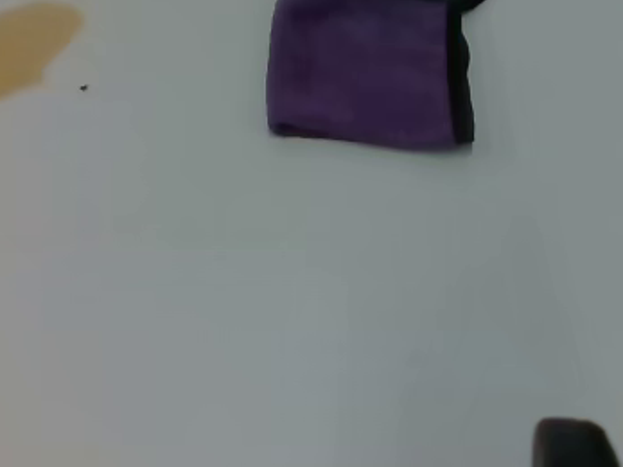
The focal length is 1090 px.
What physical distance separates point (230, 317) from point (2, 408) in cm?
10.9

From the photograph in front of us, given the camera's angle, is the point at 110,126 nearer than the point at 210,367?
No

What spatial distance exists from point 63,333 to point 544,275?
9.31 inches

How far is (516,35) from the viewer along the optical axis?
0.634 meters

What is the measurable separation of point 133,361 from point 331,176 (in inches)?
5.58

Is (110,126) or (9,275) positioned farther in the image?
(110,126)

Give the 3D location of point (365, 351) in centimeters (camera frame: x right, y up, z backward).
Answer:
(2.6, -5.6, -52.3)

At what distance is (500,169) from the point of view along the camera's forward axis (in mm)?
582

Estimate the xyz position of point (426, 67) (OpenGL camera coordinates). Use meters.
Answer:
(0.064, 0.093, -0.602)

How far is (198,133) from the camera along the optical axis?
0.588 metres

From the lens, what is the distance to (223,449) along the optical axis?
0.496m

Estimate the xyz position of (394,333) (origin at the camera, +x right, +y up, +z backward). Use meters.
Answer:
(0.040, -0.048, -0.529)

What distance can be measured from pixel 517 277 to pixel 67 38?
284mm

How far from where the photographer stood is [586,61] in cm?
62.5

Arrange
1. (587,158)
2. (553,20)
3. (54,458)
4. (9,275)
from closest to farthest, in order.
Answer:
(54,458), (9,275), (587,158), (553,20)

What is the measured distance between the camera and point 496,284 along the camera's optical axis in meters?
0.545

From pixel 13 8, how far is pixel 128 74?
8.2 cm

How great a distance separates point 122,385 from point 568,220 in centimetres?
24.0

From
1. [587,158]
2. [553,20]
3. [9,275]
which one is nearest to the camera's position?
[9,275]

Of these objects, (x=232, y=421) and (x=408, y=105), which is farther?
(x=408, y=105)

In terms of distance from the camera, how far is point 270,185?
57.2 cm

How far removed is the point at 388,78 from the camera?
0.597 metres

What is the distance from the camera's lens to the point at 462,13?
63.9cm
